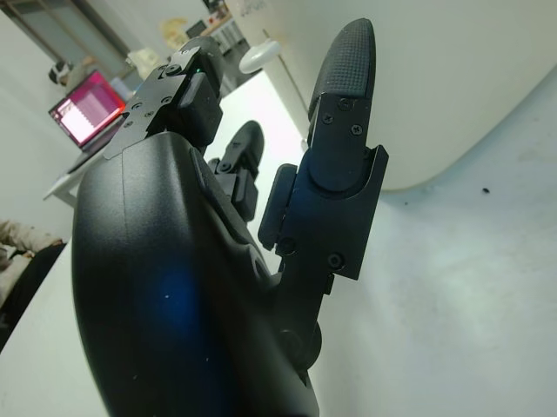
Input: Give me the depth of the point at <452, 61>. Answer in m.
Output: 0.128 metres
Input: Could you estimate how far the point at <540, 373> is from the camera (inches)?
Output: 3.5 inches
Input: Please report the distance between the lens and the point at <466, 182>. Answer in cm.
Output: 15.2 centimetres
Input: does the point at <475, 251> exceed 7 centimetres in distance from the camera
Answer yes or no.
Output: yes
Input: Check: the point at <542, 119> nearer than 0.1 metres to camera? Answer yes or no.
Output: no
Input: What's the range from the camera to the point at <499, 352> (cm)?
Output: 9.9 centimetres
